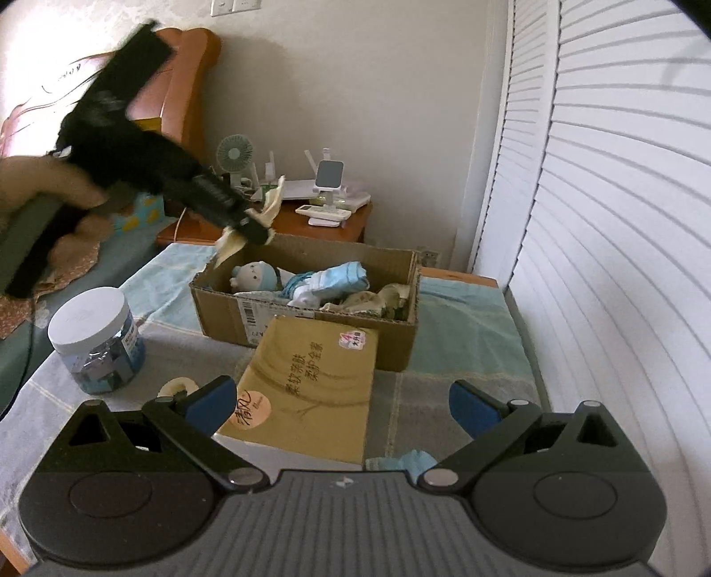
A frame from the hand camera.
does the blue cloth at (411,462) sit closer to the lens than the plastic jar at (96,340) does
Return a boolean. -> true
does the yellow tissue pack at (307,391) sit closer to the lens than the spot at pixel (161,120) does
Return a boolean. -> true
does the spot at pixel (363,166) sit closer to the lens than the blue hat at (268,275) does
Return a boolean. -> false
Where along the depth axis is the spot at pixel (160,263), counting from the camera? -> Maybe 19.0 in.
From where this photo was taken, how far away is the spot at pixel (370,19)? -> 26.6 in or so.
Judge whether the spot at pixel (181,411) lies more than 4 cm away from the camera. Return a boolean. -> true
